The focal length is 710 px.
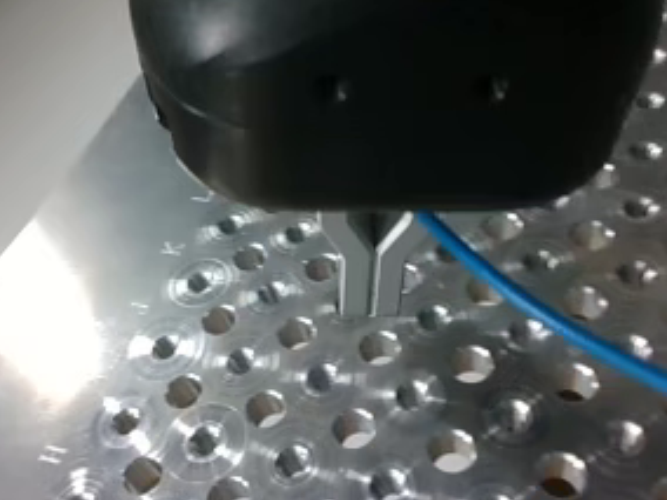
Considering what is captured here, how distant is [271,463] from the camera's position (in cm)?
14.4

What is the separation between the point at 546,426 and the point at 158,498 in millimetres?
78

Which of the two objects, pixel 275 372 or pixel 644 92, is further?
pixel 644 92

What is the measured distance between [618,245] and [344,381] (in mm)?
70

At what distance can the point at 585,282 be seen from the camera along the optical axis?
0.16 metres

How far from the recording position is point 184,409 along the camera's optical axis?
0.16 metres

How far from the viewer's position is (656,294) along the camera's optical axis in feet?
0.51

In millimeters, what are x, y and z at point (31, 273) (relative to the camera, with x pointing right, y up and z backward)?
(-82, -6, -193)

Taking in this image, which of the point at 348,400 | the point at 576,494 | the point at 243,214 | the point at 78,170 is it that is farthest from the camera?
the point at 78,170

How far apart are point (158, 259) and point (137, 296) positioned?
1.3cm

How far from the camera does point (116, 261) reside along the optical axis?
190 millimetres

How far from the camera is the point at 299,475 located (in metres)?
0.14

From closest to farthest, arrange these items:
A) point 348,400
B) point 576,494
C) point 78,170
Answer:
point 576,494 < point 348,400 < point 78,170

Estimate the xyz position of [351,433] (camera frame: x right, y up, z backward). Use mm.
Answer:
(4, -38, -145)

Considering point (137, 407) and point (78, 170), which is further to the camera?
point (78, 170)

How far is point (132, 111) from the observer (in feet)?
0.77

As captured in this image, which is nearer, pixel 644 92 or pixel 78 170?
pixel 644 92

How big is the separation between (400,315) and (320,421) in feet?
0.10

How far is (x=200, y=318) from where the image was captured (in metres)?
0.17

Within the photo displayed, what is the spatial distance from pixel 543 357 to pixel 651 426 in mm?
24

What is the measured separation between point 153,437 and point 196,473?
14 millimetres

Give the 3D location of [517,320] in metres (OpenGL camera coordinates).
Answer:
(0.040, -0.015, -0.156)

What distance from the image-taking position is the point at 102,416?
15.9 cm
